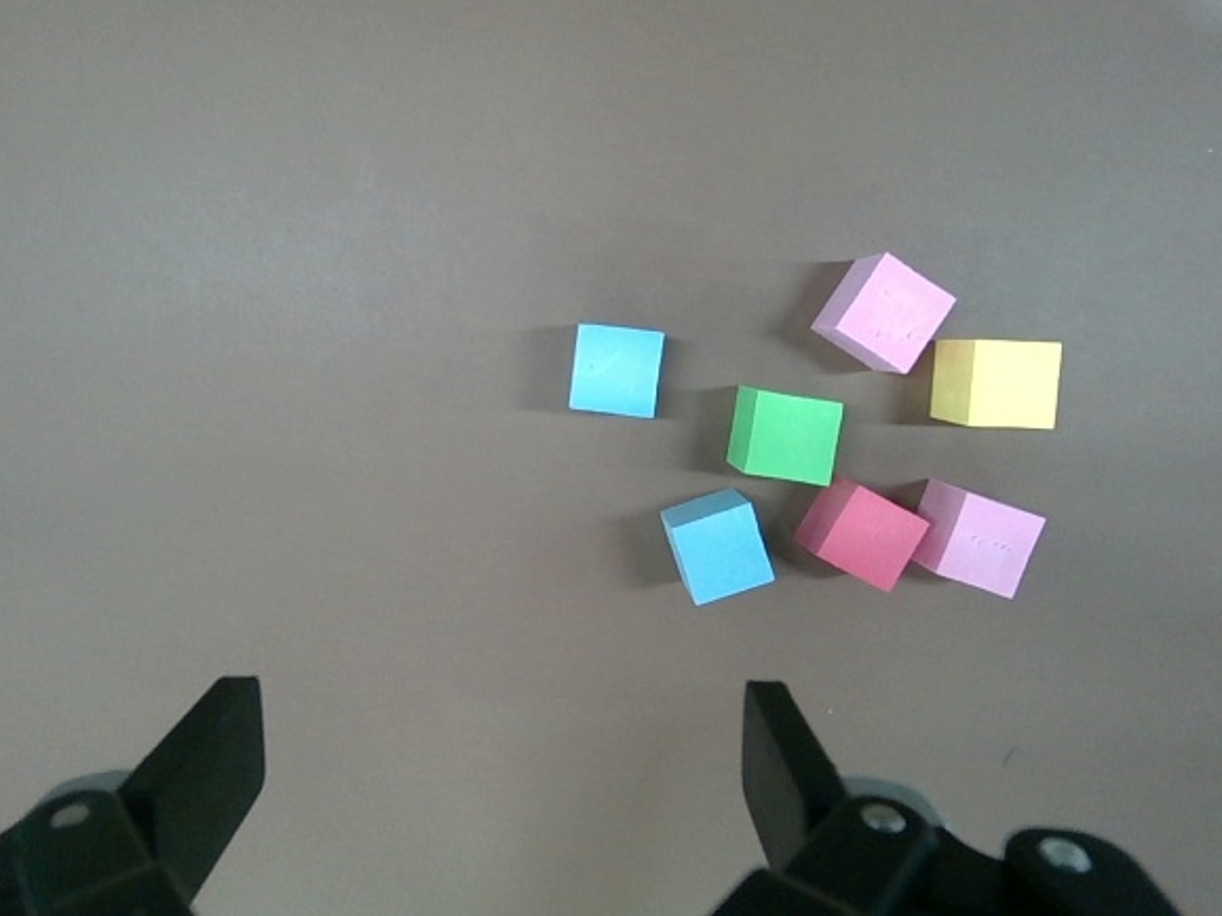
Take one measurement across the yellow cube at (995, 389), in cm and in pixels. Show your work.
True size ≈ 6.0 cm
Opposite edges: (994, 427), (998, 341)
Size in pixels = √((998 − 994)² + (427 − 341)²) = 86 px
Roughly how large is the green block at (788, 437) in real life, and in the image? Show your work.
True size ≈ 7.1 cm
Opposite edges: (733, 428), (835, 445)
Size in pixels = √((835 − 733)² + (445 − 428)²) = 103 px
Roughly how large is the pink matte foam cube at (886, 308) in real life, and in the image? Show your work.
True size ≈ 7.0 cm
Opposite edges: (855, 356), (913, 270)
Size in pixels = √((913 − 855)² + (356 − 270)²) = 104 px
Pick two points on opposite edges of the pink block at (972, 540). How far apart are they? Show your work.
True size ≈ 6.2 cm
Opposite edges: (958, 581), (987, 499)
Size in pixels = √((987 − 958)² + (581 − 499)²) = 87 px
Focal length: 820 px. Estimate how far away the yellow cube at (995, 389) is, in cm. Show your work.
Distance = focal length × true size / size in pixels = 820 × 6.0 / 86 = 57.2 cm
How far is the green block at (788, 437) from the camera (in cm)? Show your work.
Distance = focal length × true size / size in pixels = 820 × 7.1 / 103 = 56.5 cm
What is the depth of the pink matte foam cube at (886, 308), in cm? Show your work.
Distance = focal length × true size / size in pixels = 820 × 7.0 / 104 = 55.2 cm
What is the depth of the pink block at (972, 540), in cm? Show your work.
Distance = focal length × true size / size in pixels = 820 × 6.2 / 87 = 58.4 cm
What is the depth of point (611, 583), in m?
0.647
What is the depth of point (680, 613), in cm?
64.9
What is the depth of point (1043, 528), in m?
0.641
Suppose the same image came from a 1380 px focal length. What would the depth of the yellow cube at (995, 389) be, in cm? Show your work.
Distance = focal length × true size / size in pixels = 1380 × 6.0 / 86 = 96.3 cm
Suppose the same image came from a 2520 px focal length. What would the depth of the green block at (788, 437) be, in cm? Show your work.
Distance = focal length × true size / size in pixels = 2520 × 7.1 / 103 = 173.7 cm
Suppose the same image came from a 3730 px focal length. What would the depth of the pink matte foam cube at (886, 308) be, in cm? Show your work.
Distance = focal length × true size / size in pixels = 3730 × 7.0 / 104 = 251.1 cm
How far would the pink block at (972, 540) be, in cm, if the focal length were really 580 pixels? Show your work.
Distance = focal length × true size / size in pixels = 580 × 6.2 / 87 = 41.3 cm
